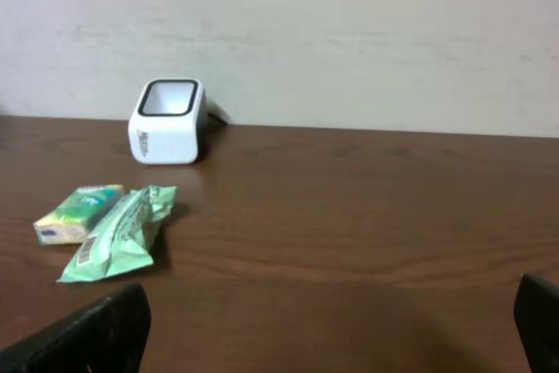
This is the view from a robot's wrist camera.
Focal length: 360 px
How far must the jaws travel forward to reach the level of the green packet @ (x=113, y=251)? Roughly 17.3 cm ahead of the tips.
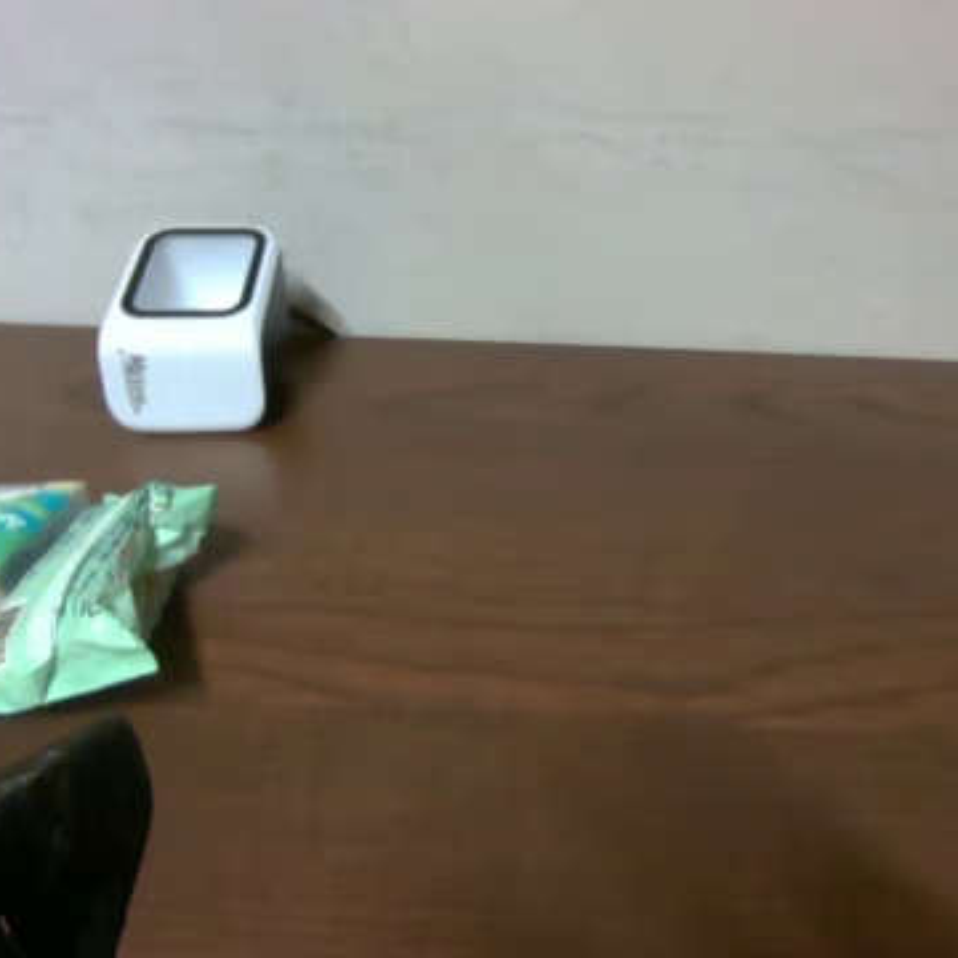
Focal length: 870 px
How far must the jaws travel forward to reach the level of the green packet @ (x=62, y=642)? Roughly 17.4 cm ahead of the tips.
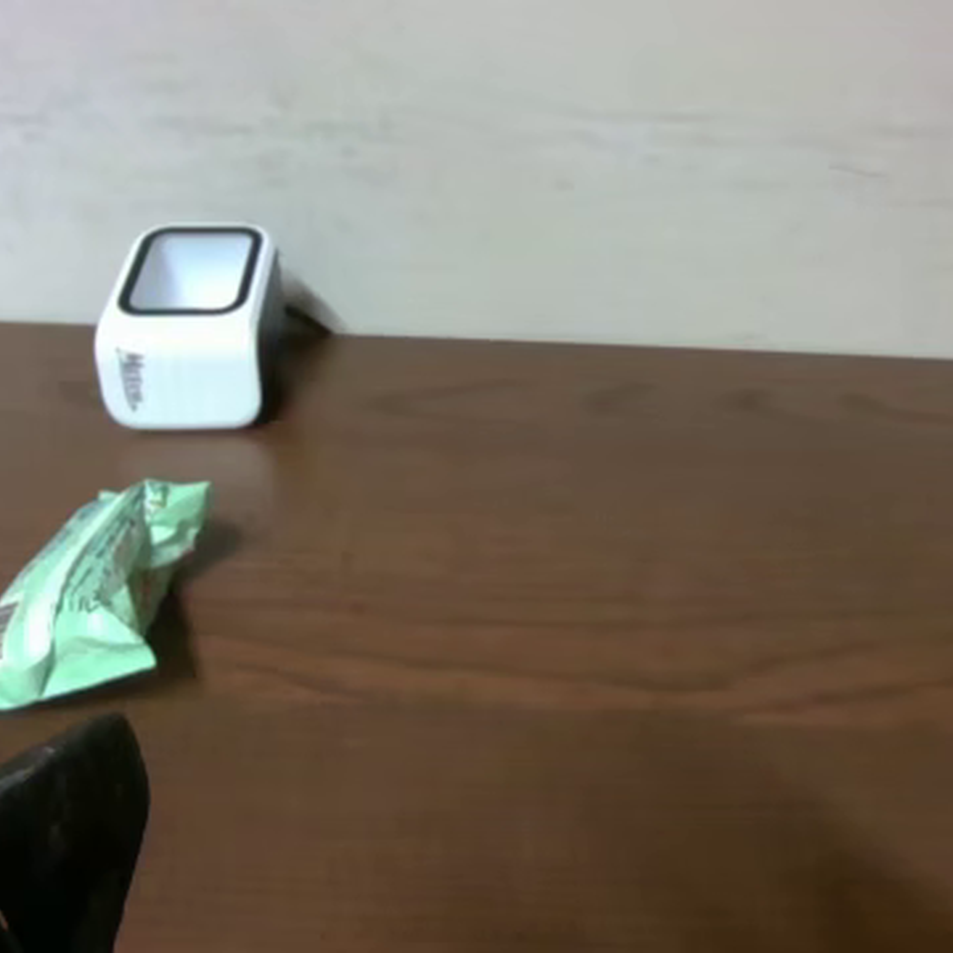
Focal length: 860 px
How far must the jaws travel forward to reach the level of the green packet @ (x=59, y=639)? Roughly 17.4 cm ahead of the tips.
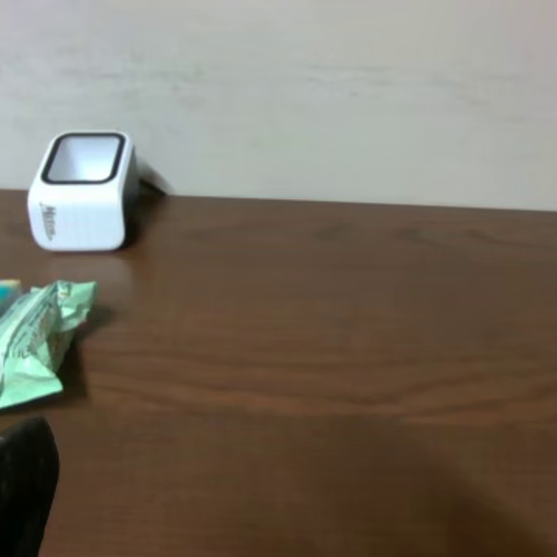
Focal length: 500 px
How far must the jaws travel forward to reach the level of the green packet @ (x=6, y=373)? Roughly 17.3 cm ahead of the tips.
